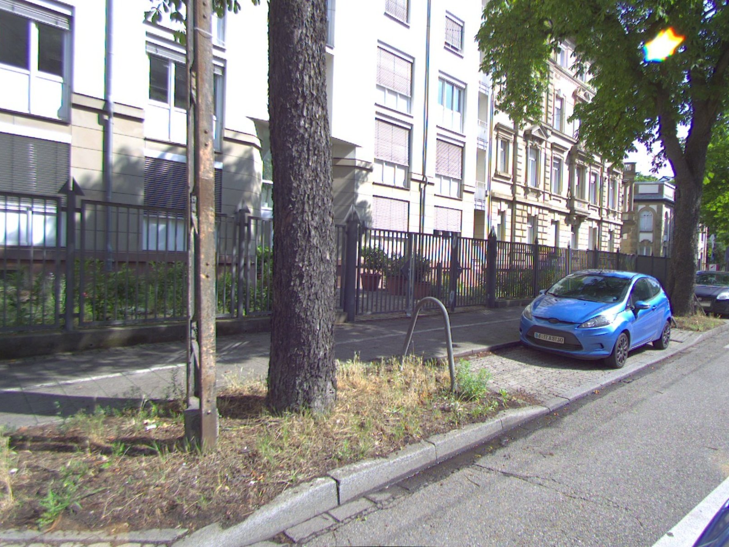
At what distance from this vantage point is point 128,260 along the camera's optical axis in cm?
1210

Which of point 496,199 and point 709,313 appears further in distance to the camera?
point 496,199

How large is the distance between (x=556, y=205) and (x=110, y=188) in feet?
80.0

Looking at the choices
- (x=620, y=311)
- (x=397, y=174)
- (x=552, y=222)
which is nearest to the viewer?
(x=620, y=311)

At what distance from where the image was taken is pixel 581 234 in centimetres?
3052

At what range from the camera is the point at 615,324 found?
675 cm

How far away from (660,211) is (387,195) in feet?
124

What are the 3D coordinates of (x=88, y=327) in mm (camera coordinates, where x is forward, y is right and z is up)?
(6635, -3908, -741)

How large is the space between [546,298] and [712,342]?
472 cm

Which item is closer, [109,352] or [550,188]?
[109,352]

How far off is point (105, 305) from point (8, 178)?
19.7 feet

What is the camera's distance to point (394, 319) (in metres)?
9.85

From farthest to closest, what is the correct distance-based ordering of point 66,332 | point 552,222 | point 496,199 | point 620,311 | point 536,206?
point 552,222
point 536,206
point 496,199
point 620,311
point 66,332

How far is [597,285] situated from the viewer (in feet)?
29.4

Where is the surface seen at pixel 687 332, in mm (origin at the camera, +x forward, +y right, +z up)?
(9947, 7355, -1298)

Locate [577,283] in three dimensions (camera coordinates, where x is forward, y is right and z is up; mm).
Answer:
(9249, 4468, -198)

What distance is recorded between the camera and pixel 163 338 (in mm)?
7033

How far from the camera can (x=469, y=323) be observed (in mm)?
9735

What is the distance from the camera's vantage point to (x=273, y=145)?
3.79m

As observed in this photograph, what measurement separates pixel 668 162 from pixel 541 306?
24.0 ft

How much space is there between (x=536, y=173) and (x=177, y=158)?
20.6 m

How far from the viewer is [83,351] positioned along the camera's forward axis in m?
6.29

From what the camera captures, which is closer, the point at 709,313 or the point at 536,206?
the point at 709,313
